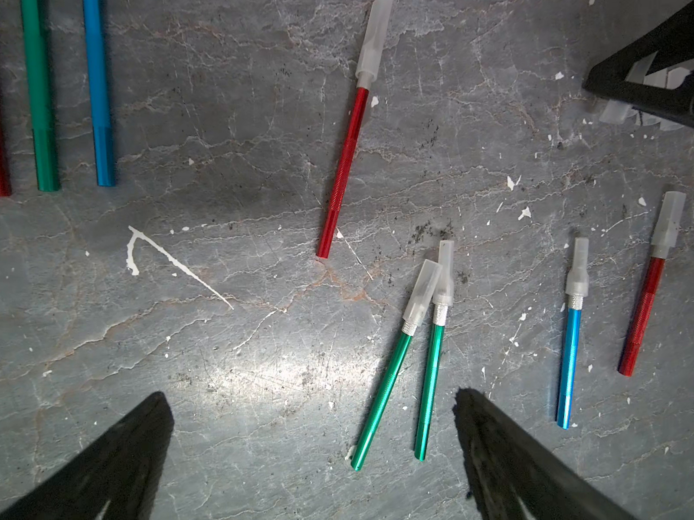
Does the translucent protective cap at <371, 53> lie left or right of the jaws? right
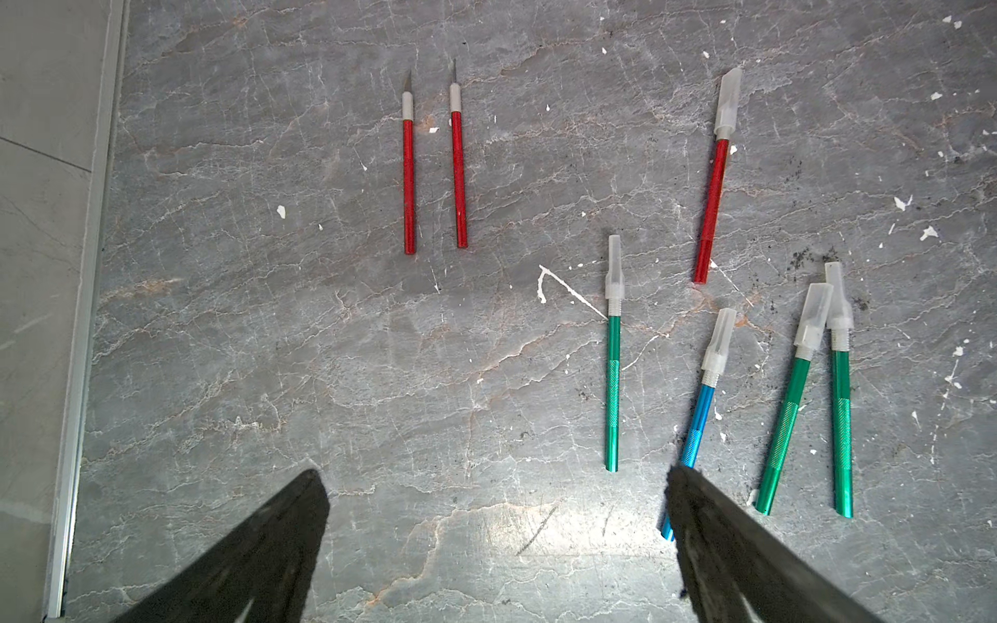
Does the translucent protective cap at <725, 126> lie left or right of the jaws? right
